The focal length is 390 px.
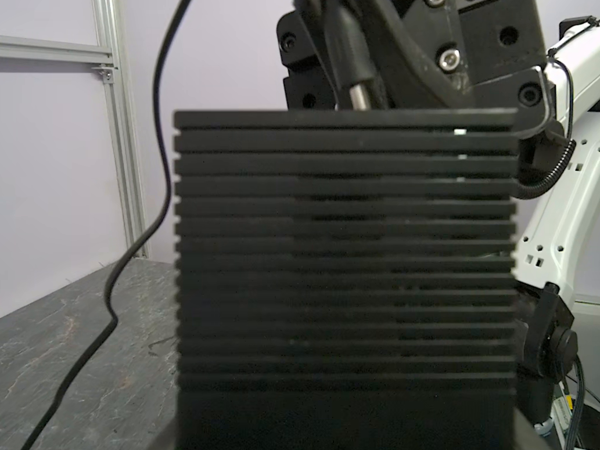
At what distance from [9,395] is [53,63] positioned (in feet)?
1.75

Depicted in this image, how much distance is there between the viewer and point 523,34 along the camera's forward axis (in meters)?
0.13

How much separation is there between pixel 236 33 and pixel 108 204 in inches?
17.29

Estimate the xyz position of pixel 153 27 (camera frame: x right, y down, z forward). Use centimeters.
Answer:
(-29.3, -37.7, 81.2)

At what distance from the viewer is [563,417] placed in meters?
0.41

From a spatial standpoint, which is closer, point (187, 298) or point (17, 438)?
point (187, 298)

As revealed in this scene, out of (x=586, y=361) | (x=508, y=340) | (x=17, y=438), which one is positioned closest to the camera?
(x=508, y=340)

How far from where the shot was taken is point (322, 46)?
88 mm

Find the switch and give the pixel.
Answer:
(344, 284)

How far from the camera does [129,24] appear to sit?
0.83 m

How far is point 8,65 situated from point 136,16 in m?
0.25

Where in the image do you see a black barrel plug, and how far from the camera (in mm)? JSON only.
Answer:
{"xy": [341, 37], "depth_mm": 83}

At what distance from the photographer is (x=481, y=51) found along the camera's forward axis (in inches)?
5.39

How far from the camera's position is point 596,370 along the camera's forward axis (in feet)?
1.57

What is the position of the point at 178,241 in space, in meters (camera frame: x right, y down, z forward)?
(-0.021, 0.003, 0.071)

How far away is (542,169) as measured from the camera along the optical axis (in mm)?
236

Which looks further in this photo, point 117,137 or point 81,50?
point 117,137

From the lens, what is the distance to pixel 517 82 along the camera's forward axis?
12.8 centimetres

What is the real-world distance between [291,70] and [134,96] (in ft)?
2.65
